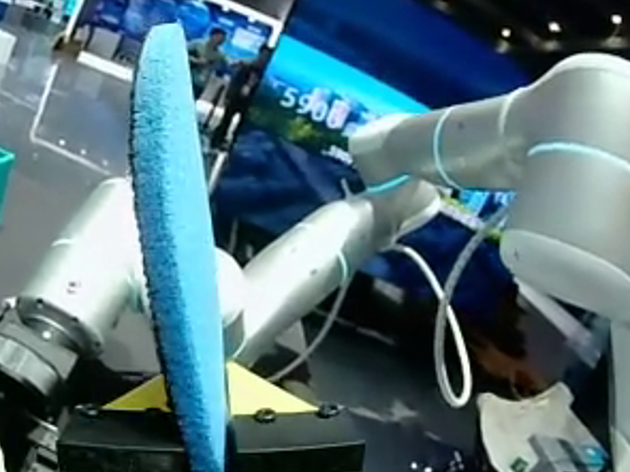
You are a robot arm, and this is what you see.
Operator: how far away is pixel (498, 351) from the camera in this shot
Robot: approximately 351.8 cm
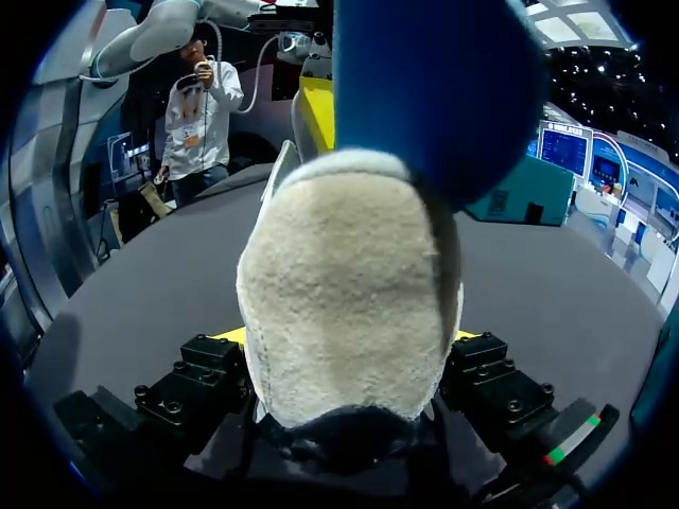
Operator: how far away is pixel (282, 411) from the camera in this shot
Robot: approximately 4.7 cm
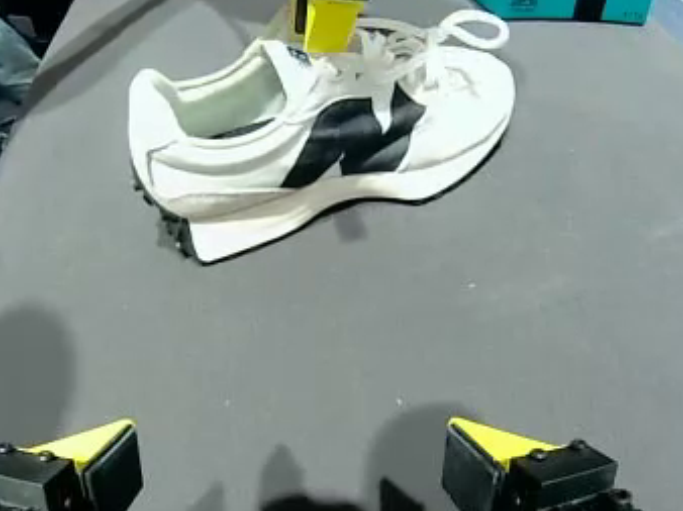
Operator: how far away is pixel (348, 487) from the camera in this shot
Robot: approximately 20.6 cm
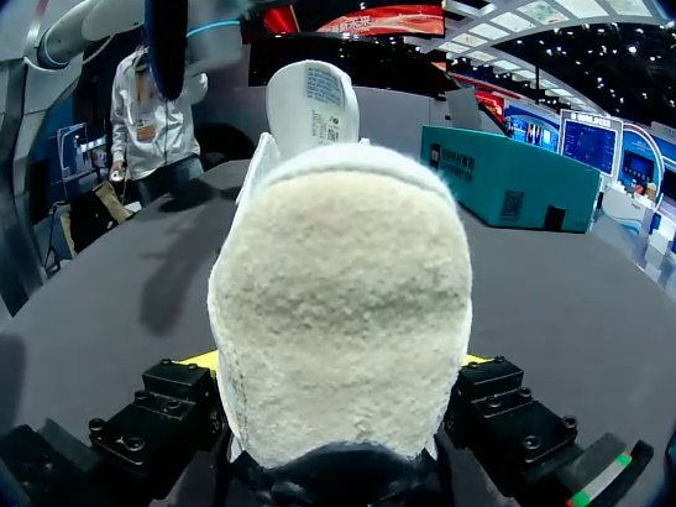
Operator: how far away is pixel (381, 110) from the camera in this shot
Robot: approximately 226.0 cm
